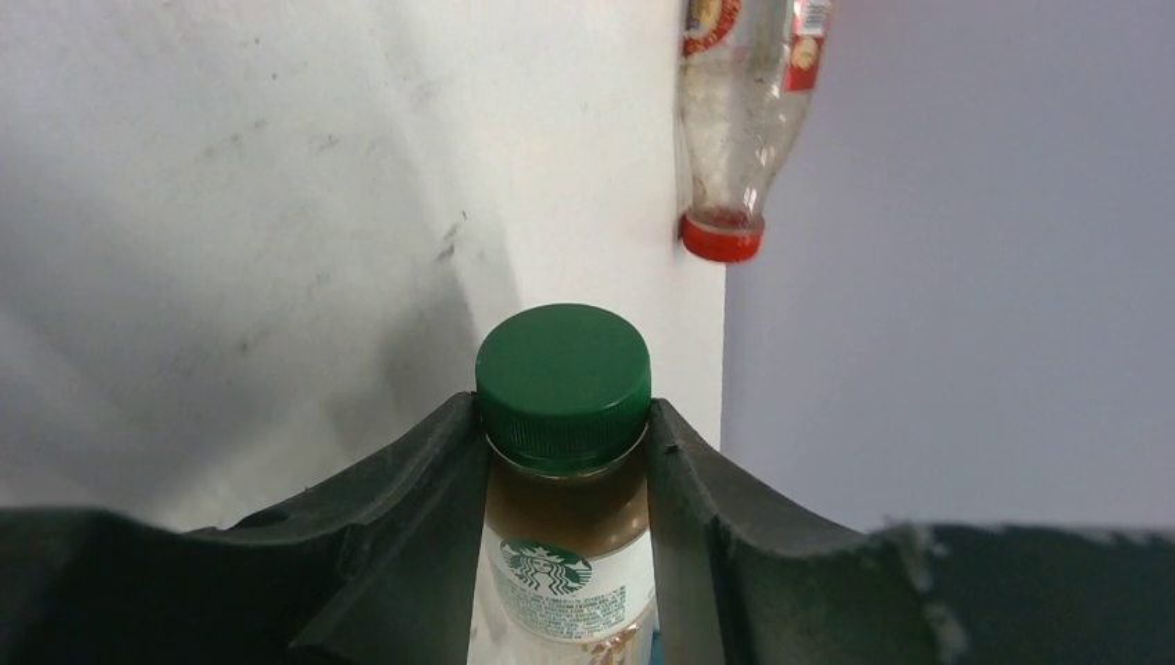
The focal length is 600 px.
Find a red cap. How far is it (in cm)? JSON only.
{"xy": [723, 241], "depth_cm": 29.5}
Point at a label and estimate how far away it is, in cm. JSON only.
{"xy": [572, 596], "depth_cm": 15.0}
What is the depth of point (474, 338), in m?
0.184
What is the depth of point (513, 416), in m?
0.123
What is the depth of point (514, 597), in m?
0.160
